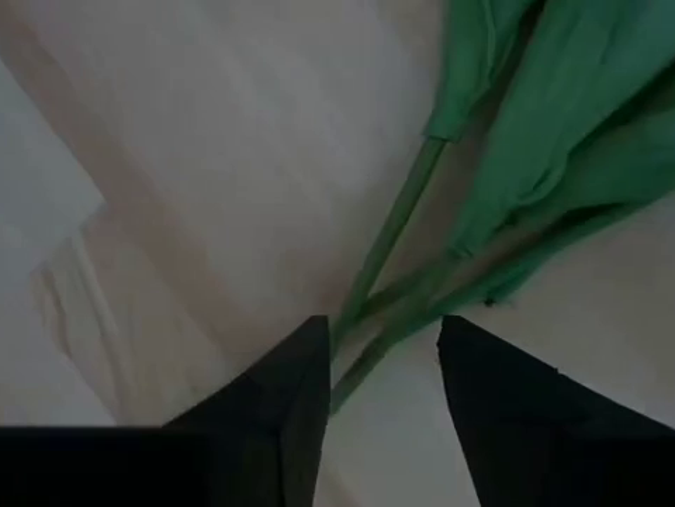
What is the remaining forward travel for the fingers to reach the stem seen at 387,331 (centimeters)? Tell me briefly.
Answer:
Close to 1.1 centimetres.
